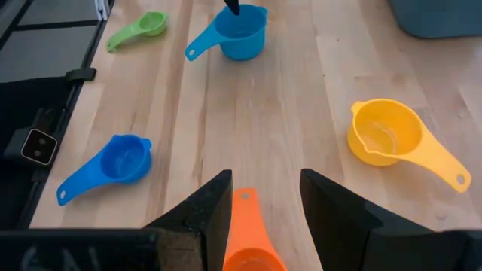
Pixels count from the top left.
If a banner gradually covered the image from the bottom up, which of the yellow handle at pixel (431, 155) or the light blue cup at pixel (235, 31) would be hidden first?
the yellow handle
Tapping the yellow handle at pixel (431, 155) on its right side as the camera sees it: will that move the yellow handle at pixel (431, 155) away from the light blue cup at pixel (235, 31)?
no
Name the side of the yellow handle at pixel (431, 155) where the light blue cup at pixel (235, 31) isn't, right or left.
right
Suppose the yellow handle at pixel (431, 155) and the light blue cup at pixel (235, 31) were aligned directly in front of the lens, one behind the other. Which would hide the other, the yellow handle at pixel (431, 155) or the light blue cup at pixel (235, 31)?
the yellow handle
